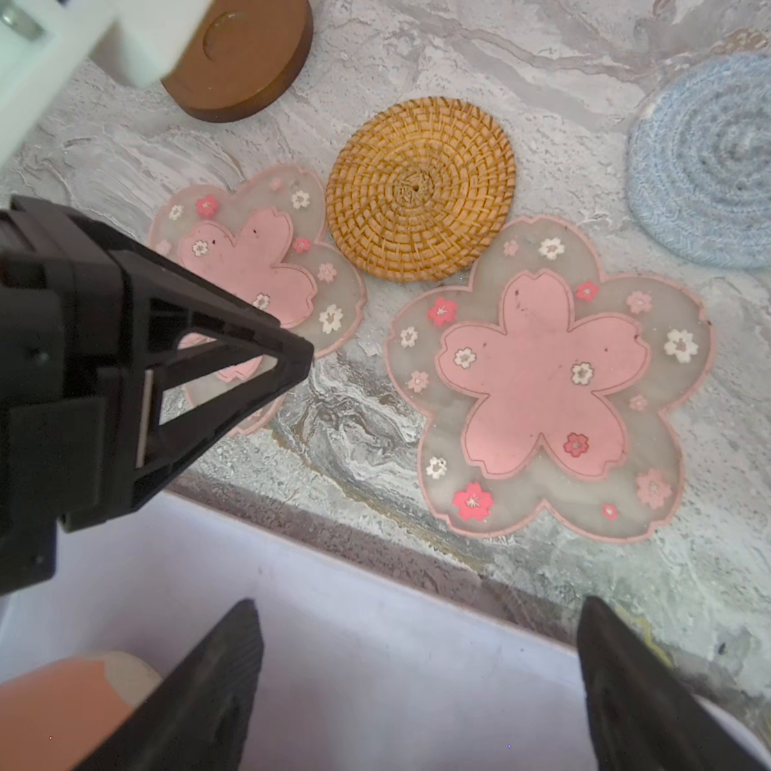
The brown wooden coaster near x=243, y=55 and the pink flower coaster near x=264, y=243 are 125 millimetres apart.
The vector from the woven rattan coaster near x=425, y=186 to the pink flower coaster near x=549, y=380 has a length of 120 millimetres.
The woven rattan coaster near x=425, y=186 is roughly 107 millimetres across.
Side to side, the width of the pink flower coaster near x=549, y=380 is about 147 millimetres.
